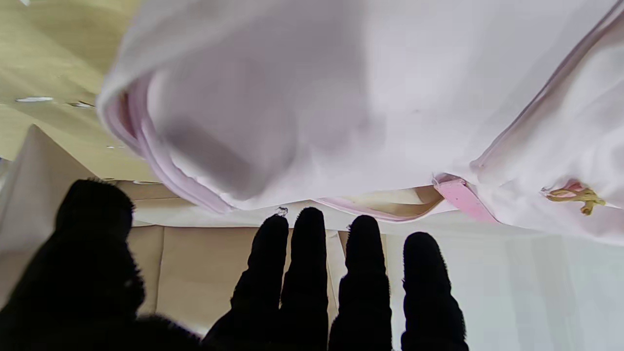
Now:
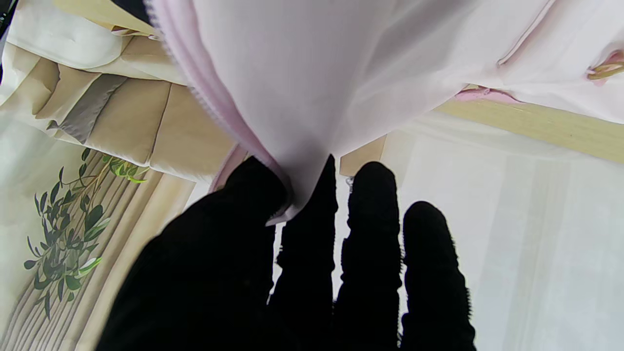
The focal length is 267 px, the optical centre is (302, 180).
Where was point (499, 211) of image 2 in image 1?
[515, 302]
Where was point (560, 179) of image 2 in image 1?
[557, 255]
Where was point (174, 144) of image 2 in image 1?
[180, 294]
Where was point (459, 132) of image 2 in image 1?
[451, 228]
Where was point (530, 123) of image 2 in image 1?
hidden
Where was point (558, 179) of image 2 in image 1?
[555, 255]
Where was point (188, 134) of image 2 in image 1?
[193, 280]
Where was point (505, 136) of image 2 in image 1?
[493, 223]
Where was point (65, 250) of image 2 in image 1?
out of view
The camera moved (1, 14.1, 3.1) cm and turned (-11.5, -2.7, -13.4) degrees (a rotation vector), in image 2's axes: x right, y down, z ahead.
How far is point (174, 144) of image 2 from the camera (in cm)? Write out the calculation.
Match in image 1: (180, 294)
Lens distortion: small
Without the rotation = (180, 294) rotated by (11.5, 2.7, 13.4) degrees = (185, 207)
Shift in y = 207 - 144 = 63 px
Pixels from centre = 207 - 180 = 27 px
Depth = (focal length × move down - pixels from centre × move ahead) / shift = (267 × 14.1 - 27 × 3.1) / 63 = (3764.7 - 83.7) / 63 = 3681 / 63 = 58.4 cm
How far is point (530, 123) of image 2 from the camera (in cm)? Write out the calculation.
Match in image 1: hidden, so can't triangulate
Depth ≈ 42.5 cm
